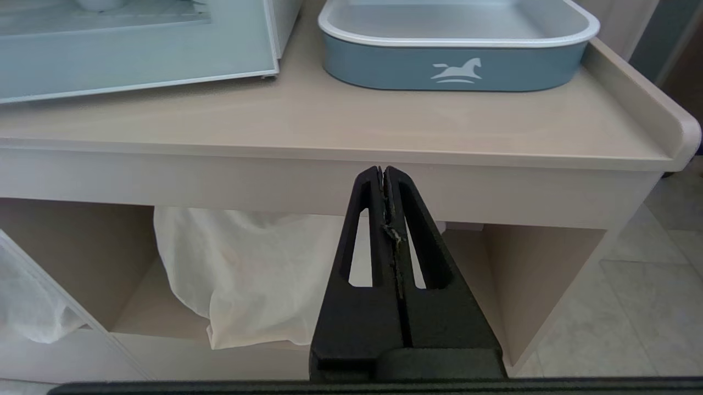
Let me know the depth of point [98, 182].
It's roughly 41.3 cm from the lens.
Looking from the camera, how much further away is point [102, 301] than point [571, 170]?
Estimated 37.6 cm.
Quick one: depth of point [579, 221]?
Roughly 40.0 cm.
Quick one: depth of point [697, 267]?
125.6 cm.
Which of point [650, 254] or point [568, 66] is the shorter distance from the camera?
Going with point [568, 66].
